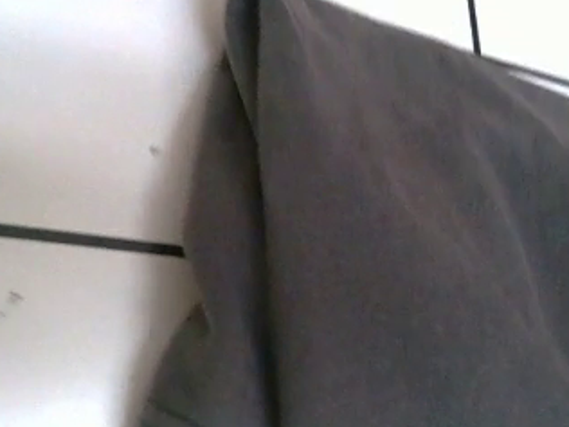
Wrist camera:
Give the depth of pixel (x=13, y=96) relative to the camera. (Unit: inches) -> about 8.0 inches
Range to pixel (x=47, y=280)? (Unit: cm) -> about 19.1 centimeters
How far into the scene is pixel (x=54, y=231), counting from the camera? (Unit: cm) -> about 19.6 centimeters
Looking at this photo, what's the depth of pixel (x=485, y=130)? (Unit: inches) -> about 11.4 inches
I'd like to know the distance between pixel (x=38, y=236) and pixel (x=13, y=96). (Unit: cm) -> about 4.2 centimeters
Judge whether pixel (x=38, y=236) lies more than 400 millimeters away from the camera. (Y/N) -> N
